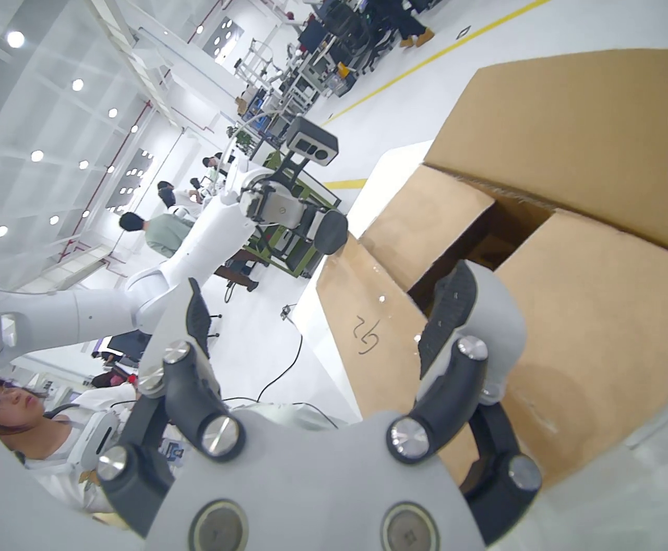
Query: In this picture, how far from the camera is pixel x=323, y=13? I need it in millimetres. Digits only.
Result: 3404
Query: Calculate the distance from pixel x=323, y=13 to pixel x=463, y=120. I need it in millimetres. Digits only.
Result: 4711
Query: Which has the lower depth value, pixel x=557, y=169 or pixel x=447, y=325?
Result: pixel x=447, y=325
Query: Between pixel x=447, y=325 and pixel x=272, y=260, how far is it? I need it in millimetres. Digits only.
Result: 1950
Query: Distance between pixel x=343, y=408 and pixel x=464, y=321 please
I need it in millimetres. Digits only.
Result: 1347
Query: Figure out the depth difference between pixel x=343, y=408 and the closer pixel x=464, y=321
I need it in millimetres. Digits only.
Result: 1145
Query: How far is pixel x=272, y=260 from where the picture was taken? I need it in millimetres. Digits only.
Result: 1981
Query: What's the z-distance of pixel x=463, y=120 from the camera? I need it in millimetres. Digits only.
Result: 264
